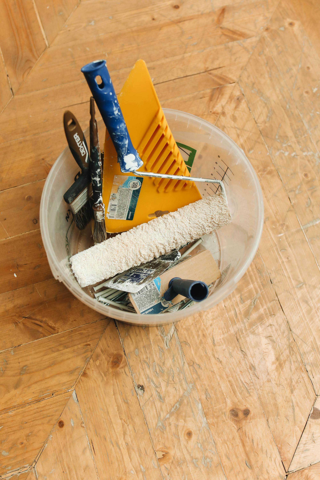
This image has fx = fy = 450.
Q1. Am I right that the paint roller located at (156, 227) is wider than 0.34 m? True or false?
A1. False

Q2. Distance of the paint roller located at (156, 227) from the lens? In m, please. No need to be exact.
A2. I'd estimate 0.62 m.

